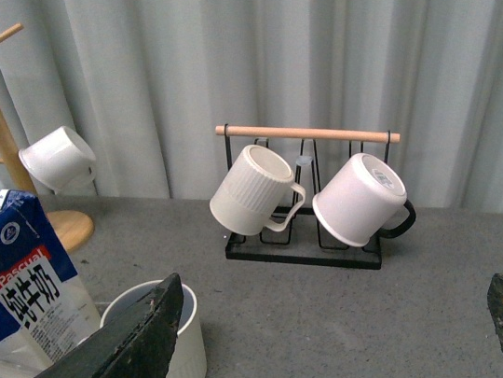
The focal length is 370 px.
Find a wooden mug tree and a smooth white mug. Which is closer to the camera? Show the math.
Wooden mug tree: at (72, 225), depth ~ 60.0 cm
Smooth white mug: at (251, 192), depth ~ 45.9 cm
Comparison: 45.9 < 60.0
Answer: smooth white mug
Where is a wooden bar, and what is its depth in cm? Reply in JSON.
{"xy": [234, 130], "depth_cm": 51.5}
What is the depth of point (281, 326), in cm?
43.8
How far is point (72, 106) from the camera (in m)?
0.63
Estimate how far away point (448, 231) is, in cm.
61.2
